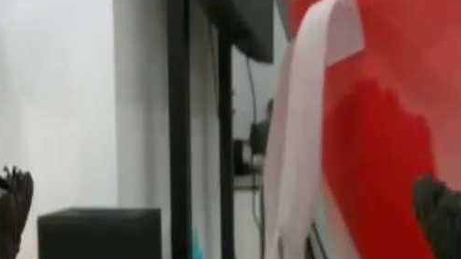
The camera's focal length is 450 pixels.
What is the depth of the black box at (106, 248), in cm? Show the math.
Physical size ≈ 22.5 cm
Edge pixels: (38, 248), (161, 248)
Apparent size = 161 - 38 = 123 px
Distance = focal length * physical size / apparent size = 450 * 22.5 / 123 = 82.3 cm
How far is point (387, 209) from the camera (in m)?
0.211
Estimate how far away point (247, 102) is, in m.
2.875
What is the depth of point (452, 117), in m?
0.182
